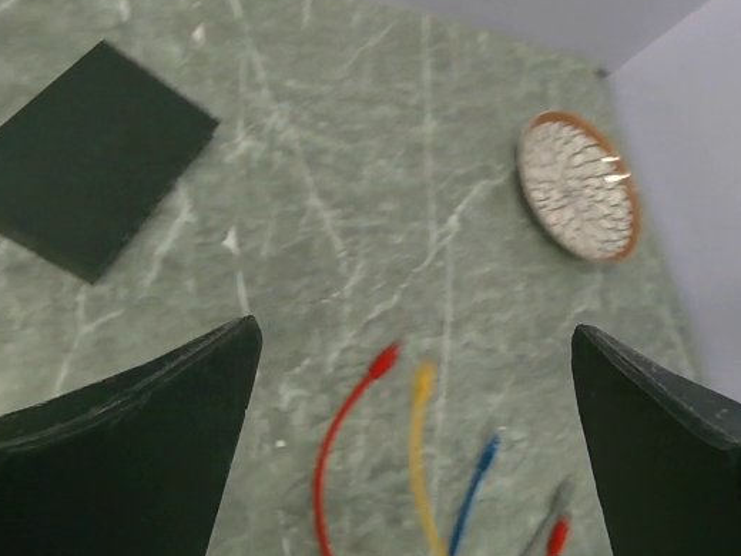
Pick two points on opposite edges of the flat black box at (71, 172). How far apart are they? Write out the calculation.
True span ≈ 15.9 cm
Endpoints: (16, 242), (151, 72)
Span in the image = √((151 − 16)² + (242 − 72)²) = 217 px
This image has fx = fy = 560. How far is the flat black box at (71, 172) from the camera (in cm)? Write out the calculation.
Depth = focal length × true span ÷ span in the image = 560 × 15.9 ÷ 217 = 41.0 cm
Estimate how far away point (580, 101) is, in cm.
80.6
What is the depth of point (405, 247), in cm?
54.0
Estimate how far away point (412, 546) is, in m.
0.445
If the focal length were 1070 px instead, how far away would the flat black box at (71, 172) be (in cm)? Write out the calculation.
Depth = focal length × true span ÷ span in the image = 1070 × 15.9 ÷ 217 = 78.4 cm
